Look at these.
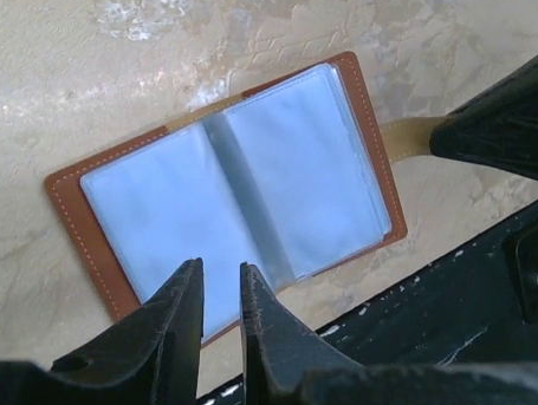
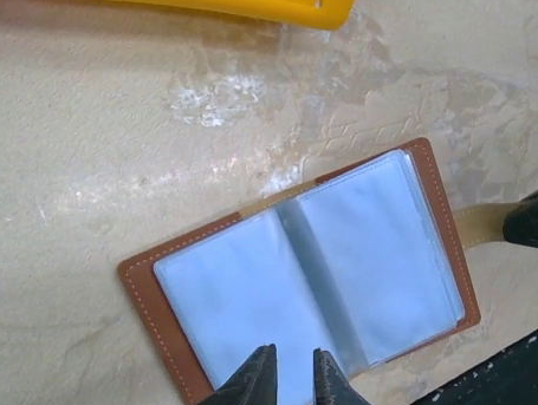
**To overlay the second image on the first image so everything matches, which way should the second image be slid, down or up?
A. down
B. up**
B

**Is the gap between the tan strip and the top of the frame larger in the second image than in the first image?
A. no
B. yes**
B

